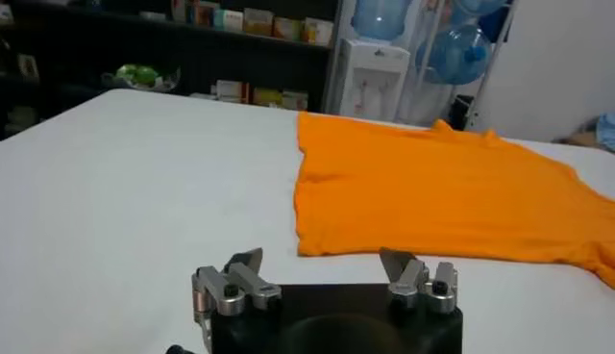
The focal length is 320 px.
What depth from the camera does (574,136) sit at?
2.092 meters

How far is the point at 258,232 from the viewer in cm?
34.4

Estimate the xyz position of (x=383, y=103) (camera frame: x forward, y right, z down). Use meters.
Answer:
(1.624, 0.378, -0.394)

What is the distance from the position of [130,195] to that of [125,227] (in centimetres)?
5.9

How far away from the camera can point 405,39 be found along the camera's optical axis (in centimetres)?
179.6

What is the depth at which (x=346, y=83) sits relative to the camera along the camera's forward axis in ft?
5.054

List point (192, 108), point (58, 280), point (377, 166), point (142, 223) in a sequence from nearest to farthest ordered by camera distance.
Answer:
point (58, 280), point (142, 223), point (377, 166), point (192, 108)

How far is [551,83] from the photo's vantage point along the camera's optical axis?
6.418 ft

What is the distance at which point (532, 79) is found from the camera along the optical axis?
6.374 ft

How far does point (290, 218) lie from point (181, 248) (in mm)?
124

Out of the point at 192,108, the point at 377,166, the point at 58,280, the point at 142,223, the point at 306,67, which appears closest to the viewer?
the point at 58,280

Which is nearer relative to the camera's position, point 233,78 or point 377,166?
point 377,166

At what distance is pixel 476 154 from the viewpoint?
63.5 cm

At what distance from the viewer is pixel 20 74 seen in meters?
1.642

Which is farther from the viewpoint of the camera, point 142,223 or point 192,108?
point 192,108

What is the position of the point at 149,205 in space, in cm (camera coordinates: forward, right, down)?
(35.9, -18.4, 2.9)

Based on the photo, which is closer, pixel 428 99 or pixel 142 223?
pixel 142 223

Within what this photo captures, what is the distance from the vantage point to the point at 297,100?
1830 millimetres

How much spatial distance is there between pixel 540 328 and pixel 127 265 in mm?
371

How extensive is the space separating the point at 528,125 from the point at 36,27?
279.7 centimetres

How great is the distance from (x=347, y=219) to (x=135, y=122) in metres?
0.415

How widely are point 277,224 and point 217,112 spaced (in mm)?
373

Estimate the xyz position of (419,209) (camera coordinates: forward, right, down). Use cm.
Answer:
(42.0, 14.5, 3.9)
